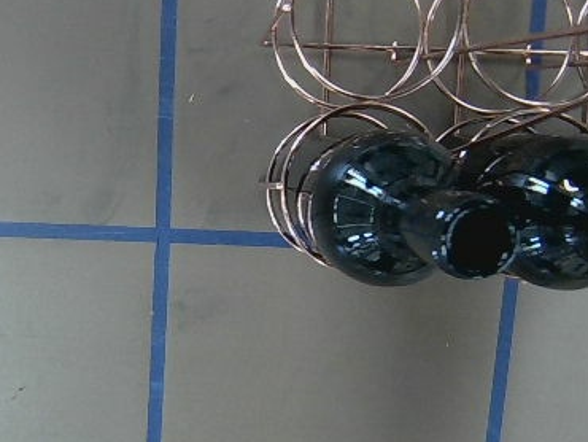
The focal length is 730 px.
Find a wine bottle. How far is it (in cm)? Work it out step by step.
Position in the image: (386, 212)
Edges: (400, 132), (413, 282)
Span in pixels = √((413 − 400)² + (282 − 132)²) = 151 px
Real span ≈ 6.9 cm
Depth = focal length × real span ÷ span in pixels = 730 × 6.9 ÷ 151 = 33.4 cm
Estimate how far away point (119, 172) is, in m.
0.480
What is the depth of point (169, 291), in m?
0.493
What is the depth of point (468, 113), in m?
0.477
